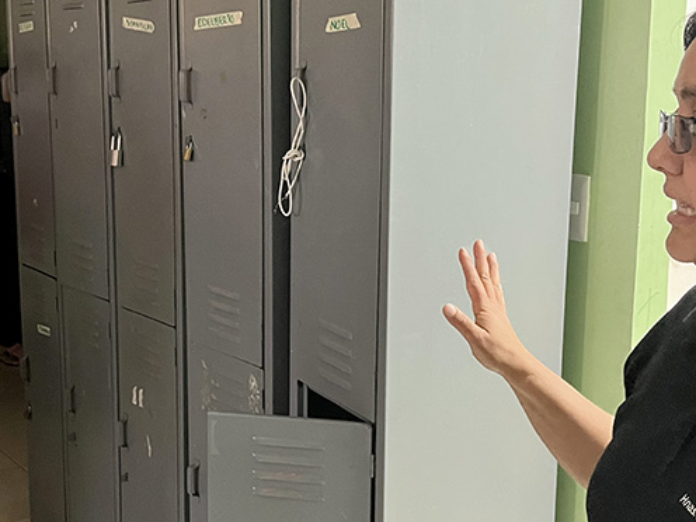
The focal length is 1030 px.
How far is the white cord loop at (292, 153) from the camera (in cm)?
213.7
